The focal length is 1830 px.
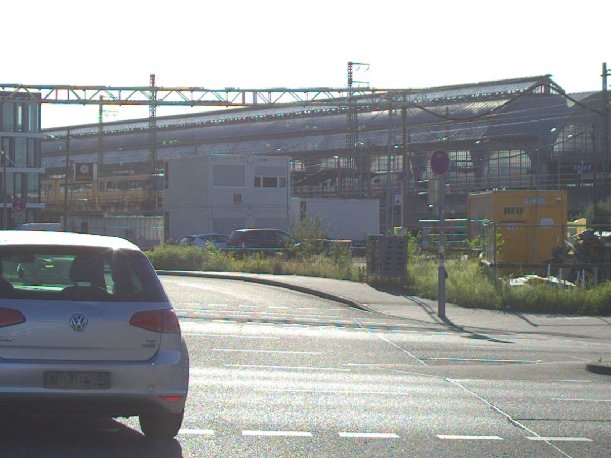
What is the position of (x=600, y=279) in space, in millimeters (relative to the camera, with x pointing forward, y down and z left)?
(45162, 1231, -7289)

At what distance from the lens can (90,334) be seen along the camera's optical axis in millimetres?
11664

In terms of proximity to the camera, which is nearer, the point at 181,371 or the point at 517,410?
the point at 181,371

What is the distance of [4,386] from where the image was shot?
11.5 meters

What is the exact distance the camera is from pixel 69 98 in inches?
1991

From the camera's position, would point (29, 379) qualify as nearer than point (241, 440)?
Yes

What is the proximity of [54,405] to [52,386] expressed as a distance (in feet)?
0.39

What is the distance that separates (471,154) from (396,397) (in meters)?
24.5

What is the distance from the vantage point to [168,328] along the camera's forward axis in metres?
11.9

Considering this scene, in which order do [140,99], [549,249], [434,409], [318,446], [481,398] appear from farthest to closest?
[549,249]
[140,99]
[481,398]
[434,409]
[318,446]

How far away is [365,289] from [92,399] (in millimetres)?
35986

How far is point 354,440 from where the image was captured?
1324 centimetres

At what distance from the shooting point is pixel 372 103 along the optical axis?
171ft

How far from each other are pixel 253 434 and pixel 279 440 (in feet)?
1.29

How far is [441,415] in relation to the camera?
604 inches

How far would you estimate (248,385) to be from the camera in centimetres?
1791

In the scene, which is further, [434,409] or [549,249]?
[549,249]

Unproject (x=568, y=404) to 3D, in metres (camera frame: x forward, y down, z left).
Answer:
(17.09, 1.64, -2.46)

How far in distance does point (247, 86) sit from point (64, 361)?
39966mm

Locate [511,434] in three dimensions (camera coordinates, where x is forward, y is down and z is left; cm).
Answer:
(1402, 157, -158)

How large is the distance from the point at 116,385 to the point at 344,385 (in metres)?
6.92

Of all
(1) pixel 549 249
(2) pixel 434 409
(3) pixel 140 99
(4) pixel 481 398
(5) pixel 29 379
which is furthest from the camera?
(1) pixel 549 249

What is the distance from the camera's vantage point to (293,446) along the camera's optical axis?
502 inches
